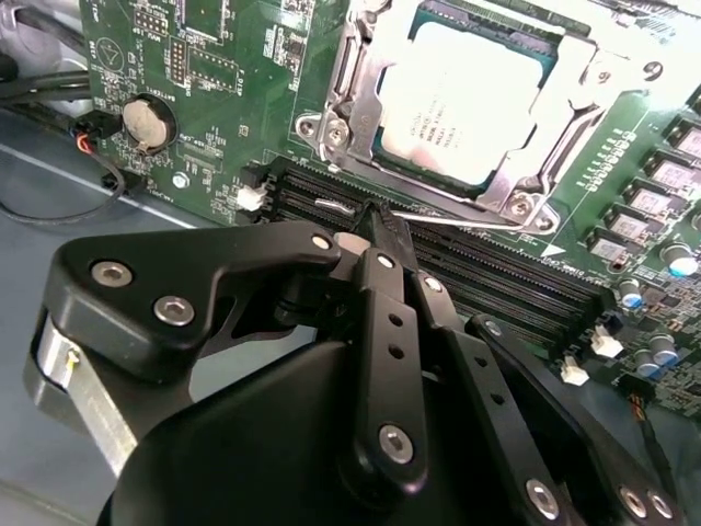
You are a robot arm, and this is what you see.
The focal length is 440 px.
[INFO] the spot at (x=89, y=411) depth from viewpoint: 0.07 m.
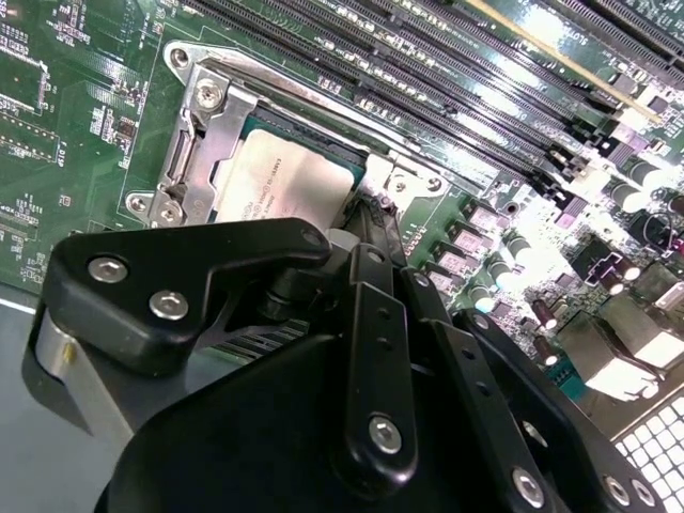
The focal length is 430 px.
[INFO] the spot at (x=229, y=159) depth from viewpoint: 0.14 m.
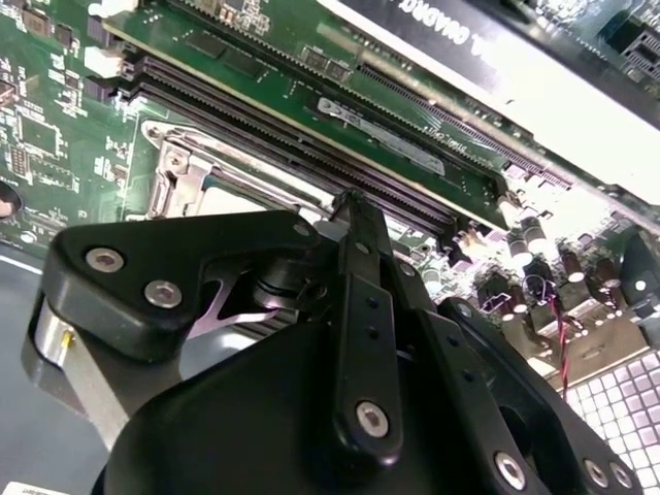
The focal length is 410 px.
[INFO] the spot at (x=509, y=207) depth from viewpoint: 0.14 m.
